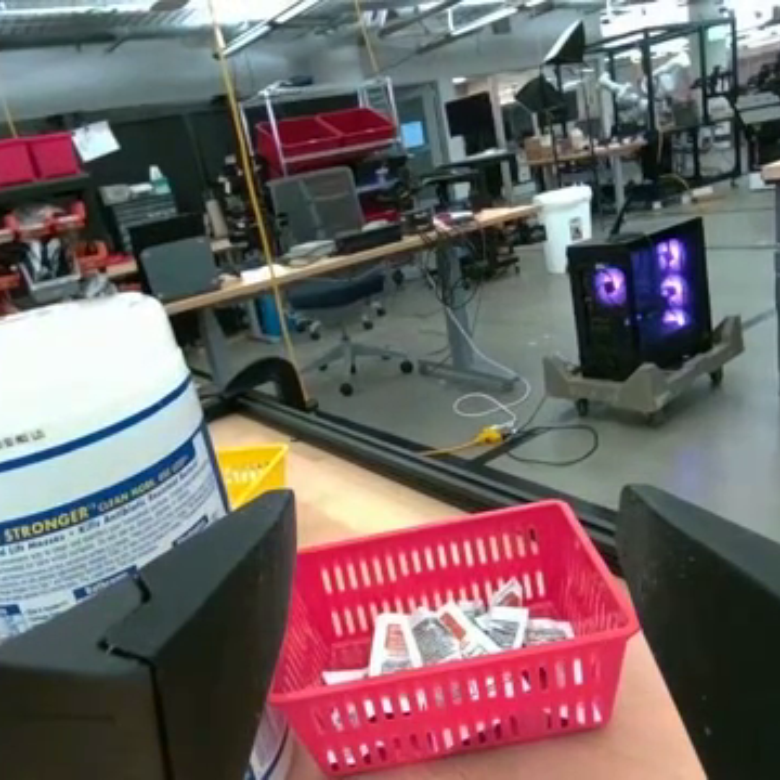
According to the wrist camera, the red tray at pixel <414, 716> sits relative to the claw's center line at 0.167 m down.
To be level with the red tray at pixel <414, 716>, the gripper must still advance 0.124 m.
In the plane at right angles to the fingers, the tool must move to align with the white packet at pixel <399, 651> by 0.004 m left and 0.173 m down.
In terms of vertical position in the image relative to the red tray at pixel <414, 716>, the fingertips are further up.
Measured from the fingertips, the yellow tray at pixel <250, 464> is 0.445 m away.
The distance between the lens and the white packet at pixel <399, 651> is 0.329 m.
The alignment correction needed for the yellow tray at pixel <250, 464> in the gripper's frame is 0.114 m left and 0.185 m down.
